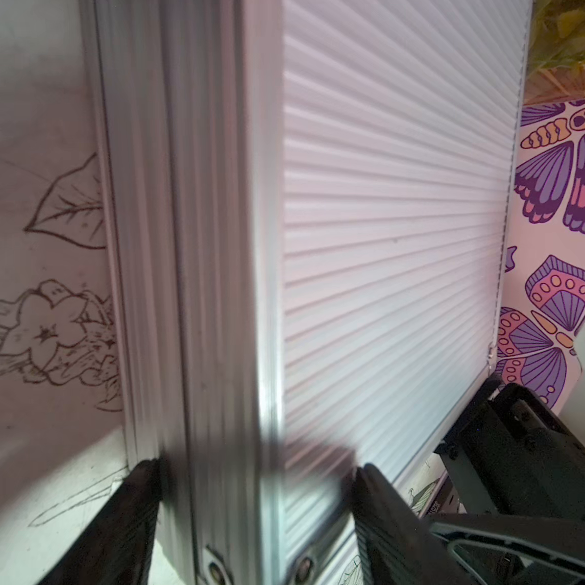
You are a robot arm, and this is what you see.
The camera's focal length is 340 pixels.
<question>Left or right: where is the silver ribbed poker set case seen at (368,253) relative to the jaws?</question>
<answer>right</answer>
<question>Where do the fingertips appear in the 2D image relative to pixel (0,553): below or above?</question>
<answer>above</answer>
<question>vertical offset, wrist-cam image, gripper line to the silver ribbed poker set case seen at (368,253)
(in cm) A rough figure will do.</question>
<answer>6 up</answer>
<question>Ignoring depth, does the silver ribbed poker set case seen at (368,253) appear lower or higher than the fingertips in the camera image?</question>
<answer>higher</answer>
